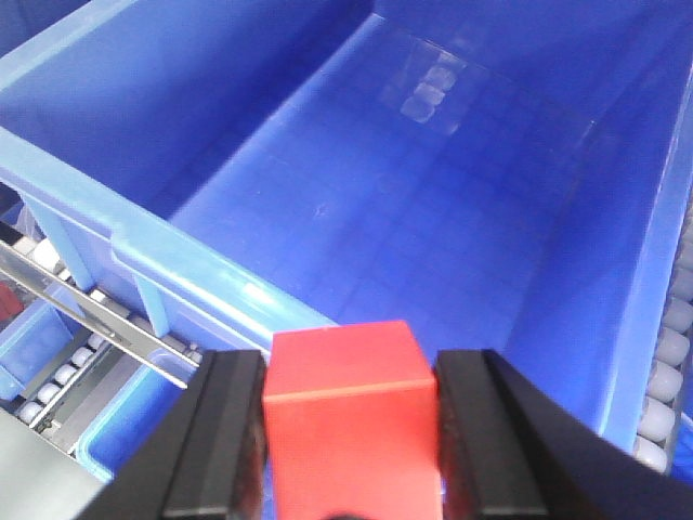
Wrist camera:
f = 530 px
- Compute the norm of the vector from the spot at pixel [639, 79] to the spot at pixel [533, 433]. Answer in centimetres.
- My estimate is 52.4 centimetres.
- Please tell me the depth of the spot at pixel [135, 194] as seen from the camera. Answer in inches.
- Depth: 16.9 inches.
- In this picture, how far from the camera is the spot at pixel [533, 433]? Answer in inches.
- 3.2 inches.
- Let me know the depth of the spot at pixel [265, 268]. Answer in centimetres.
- Maybe 43.8 centimetres.
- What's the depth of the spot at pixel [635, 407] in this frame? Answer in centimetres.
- Roughly 23.6 centimetres from the viewpoint.
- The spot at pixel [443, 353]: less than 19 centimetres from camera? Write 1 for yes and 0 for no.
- 1
